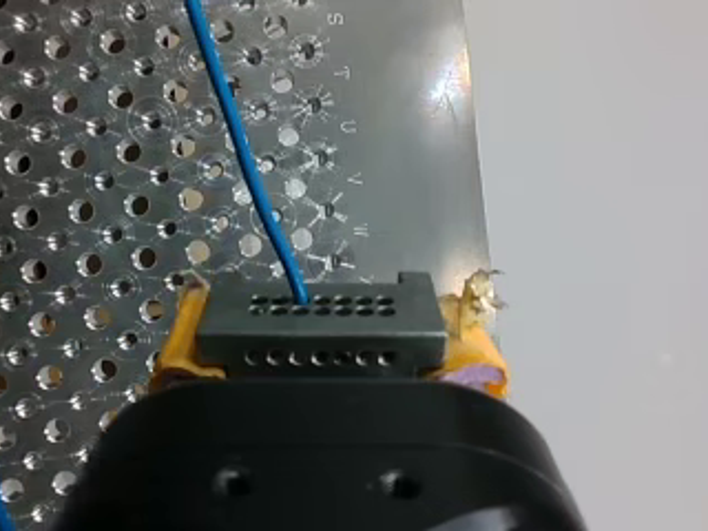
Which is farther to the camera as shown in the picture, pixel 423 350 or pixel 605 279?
pixel 605 279

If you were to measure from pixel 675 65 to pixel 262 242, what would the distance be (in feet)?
0.59

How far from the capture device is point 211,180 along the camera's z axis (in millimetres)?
248

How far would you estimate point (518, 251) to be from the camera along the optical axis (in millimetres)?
266

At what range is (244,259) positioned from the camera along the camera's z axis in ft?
0.82

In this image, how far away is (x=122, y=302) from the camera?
0.24m

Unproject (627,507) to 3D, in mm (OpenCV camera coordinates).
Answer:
(111, 99, 277)

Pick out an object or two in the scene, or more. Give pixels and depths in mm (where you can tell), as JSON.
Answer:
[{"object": "thin blue cable", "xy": [242, 144]}, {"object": "black rectangular multi-hole connector", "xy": [317, 321]}, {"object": "perforated table", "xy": [18, 222], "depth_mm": 240}]

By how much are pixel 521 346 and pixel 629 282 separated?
5.1 cm

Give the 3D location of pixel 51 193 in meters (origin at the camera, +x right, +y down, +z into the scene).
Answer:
(-0.112, -0.027, 0.241)

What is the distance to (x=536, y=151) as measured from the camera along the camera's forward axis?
266 millimetres

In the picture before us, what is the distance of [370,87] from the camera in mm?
256

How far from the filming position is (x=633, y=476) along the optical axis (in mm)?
276

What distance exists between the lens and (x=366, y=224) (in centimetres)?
25.7

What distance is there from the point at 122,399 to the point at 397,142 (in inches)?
5.65

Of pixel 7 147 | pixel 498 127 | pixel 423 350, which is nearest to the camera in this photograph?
pixel 423 350

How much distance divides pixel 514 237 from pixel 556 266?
21 mm
